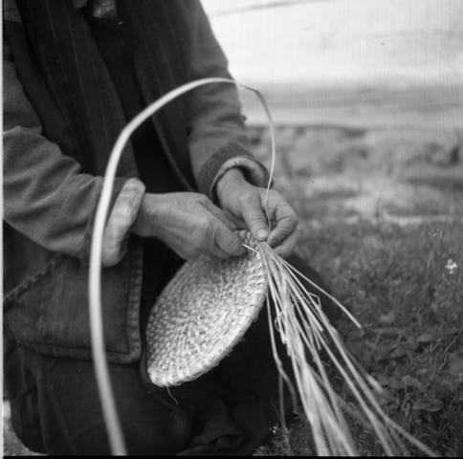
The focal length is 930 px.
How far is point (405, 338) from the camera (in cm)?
125.4
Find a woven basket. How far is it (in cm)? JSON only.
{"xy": [202, 316], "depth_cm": 111.9}
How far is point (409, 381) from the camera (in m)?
1.14
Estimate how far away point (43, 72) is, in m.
1.16
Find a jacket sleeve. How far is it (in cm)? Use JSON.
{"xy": [56, 185], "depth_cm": 112.1}
